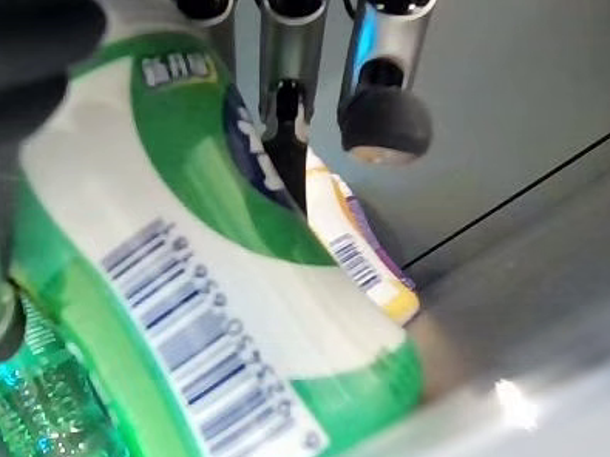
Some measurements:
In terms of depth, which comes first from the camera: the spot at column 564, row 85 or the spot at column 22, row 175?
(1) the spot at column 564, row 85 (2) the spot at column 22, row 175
2
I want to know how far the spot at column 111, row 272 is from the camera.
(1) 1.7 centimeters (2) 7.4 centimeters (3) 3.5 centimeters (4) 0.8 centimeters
2
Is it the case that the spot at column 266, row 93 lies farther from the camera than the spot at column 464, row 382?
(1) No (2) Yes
2
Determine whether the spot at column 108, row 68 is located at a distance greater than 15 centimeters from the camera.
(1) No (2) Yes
1
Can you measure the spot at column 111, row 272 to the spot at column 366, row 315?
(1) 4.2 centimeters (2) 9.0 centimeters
1
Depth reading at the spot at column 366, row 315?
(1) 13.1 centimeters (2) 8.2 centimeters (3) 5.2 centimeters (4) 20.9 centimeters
2
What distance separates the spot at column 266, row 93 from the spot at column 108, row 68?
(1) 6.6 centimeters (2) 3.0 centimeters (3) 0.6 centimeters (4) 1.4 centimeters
1
